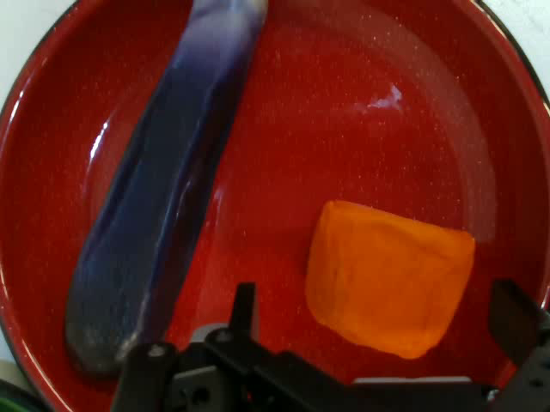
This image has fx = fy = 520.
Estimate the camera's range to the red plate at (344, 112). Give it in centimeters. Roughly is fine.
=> around 25 centimeters
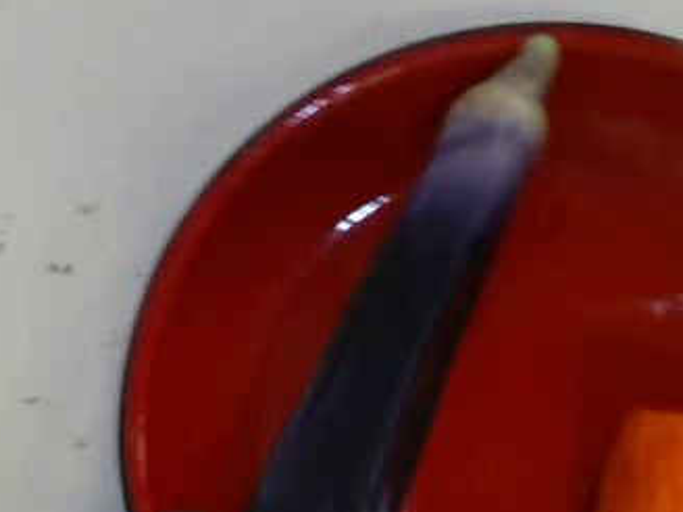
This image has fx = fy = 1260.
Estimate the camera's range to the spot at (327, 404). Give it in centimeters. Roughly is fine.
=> around 37 centimeters
